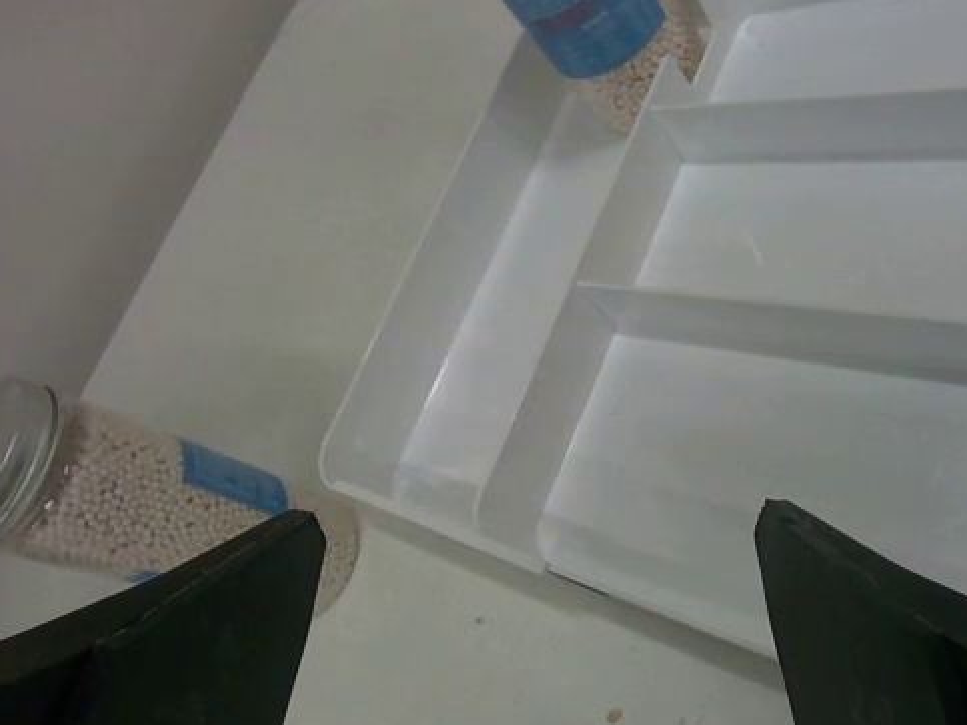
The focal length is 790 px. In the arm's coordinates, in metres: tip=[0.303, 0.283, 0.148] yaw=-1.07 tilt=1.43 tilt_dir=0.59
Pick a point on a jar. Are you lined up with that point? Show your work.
Jar: at (47, 477)
Spot straight below the gripper: (758, 647)
Gap right in the image ≈ -0.188 m
Gap up in the image ≈ 0.056 m
Image right, in the arm's axes = (cos(yaw), sin(yaw)) = (cos(-1.07), sin(-1.07)) = (0.480, -0.877)
Image up, in the arm's axes = (-sin(yaw), cos(yaw)) = (0.877, 0.480)
Move = gap right × image right + gap up × image up = -0.188 × (0.480, -0.877) + 0.056 × (0.877, 0.480) = (-0.041, 0.192) m
Goal = tip + move = (0.303, 0.283) + (-0.041, 0.192) = (0.262, 0.475) m
Distance to move = √((-0.041)² + 0.192²) = 0.196 m
Lined up (within 0.02 m)? 0.196 ≥ 0.02, so no
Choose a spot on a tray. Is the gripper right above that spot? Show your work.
Tray: at (873, 281)
Spot straight below the gripper: (758, 647)
Gap right in the image ≈ 0.056 m
Gap up in the image ≈ 0.117 m
Image right, in the arm's axes = (cos(yaw), sin(yaw)) = (cos(-1.07), sin(-1.07)) = (0.480, -0.877)
Image up, in the arm's axes = (-sin(yaw), cos(yaw)) = (0.877, 0.480)
Move = gap right × image right + gap up × image up = 0.056 × (0.480, -0.877) + 0.117 × (0.877, 0.480) = (0.129, 0.007) m
Goal = tip + move = (0.303, 0.283) + (0.129, 0.007) = (0.432, 0.290) m
Distance to move = √(0.129² + 0.007²) = 0.129 m
Lined up (within 0.02 m)? 0.129 ≥ 0.02, so no
